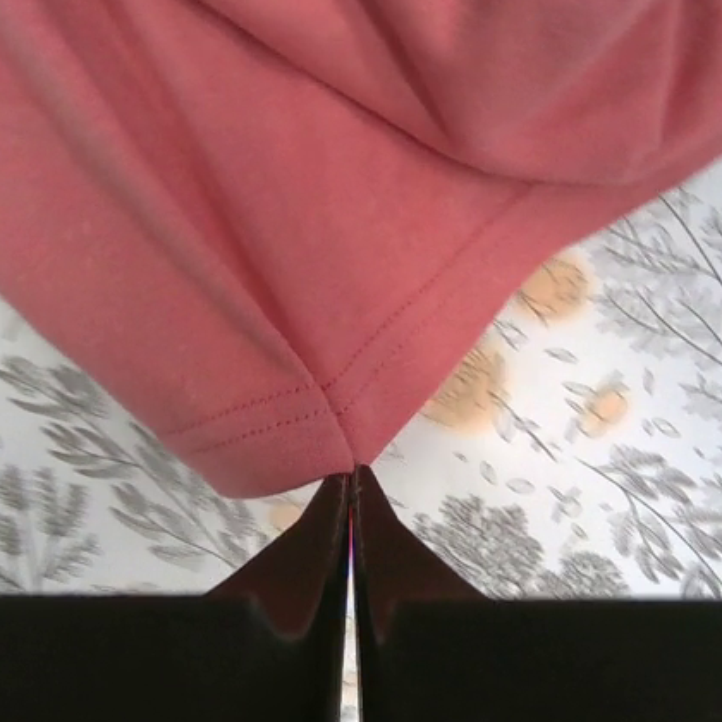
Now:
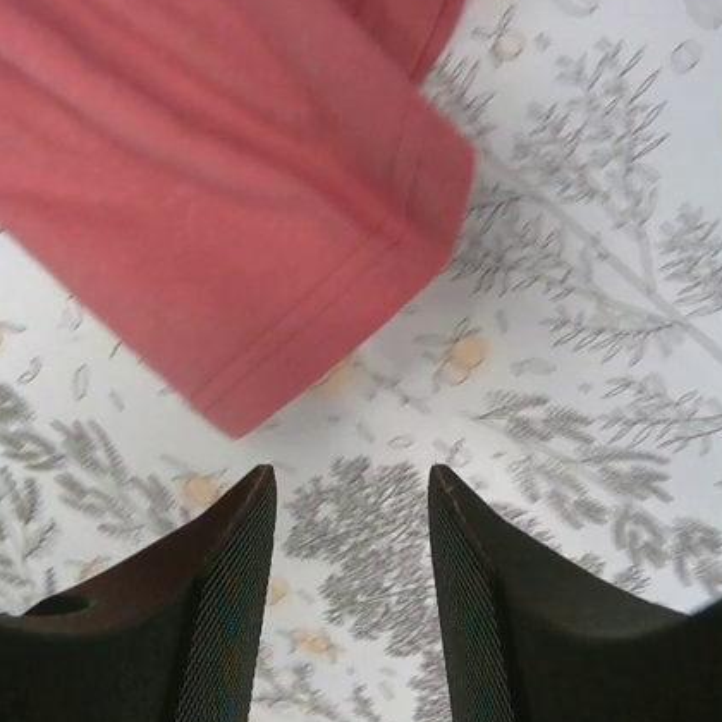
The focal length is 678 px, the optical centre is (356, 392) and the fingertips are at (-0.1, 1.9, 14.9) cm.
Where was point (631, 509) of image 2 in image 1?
[702, 567]
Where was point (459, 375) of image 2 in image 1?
[593, 427]
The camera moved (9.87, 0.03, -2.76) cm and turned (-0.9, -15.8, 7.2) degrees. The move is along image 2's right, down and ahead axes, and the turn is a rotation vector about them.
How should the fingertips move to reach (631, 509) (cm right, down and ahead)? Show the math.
Same point in image 1: (702, 567)
Lens distortion: small
Corrected for the turn = (702, 567) rotated by (0.9, 15.8, -7.2) degrees = (1007, 525)
Shift in x = 1007 − 631 = 376 px
Pixels from centre = 1007 − 356 = 651 px
Depth = (focal length × move right − pixels from centre × move ahead) ÷ shift = (678 × 9.87 − 651 × (-2.76)) ÷ 376 = (6691.86 − (-1796.76)) ÷ 376 = 8488.62 ÷ 376 = 22.6 cm
Right of the camera = (x − centre x) × depth ÷ focal length = (631 − 356) × 22.6 ÷ 678 = 9.2 cm
Down from the camera = (y − centre y) × depth ÷ focal length = (509 − 392) × 22.6 ÷ 678 = 3.9 cm
Offset = (right, down, depth) − fingertips = (9.2, 3.9, 22.6) − (-0.1, 1.9, 14.9) = (9.3, 2.0, 7.7) cm
Between the fingers? no
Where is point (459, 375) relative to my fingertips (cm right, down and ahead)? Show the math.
Same point in image 1: (593, 427)
Lens distortion: small
Corrected for the turn = (593, 427) rotated by (0.9, 15.8, -7.2) degrees = (834, 373)
Shift in x = 834 − 459 = 375 px
Pixels from centre = 834 − 356 = 478 px
Depth = (focal length × move right − pixels from centre × move ahead) ÷ shift = (678 × 9.87 − 478 × (-2.76)) ÷ 375 = (6691.86 − (-1319.28)) ÷ 375 = 8011.14 ÷ 375 = 21.4 cm
Right of the camera = (x − centre x) × depth ÷ focal length = (459 − 356) × 21.4 ÷ 678 = 3.3 cm
Down from the camera = (y − centre y) × depth ÷ focal length = (375 − 392) × 21.4 ÷ 678 = -0.5 cm
Offset = (right, down, depth) − fingertips = (3.3, -0.5, 21.4) − (-0.1, 1.9, 14.9) = (3.4, -2.4, 6.5) cm
Between the fingers? no
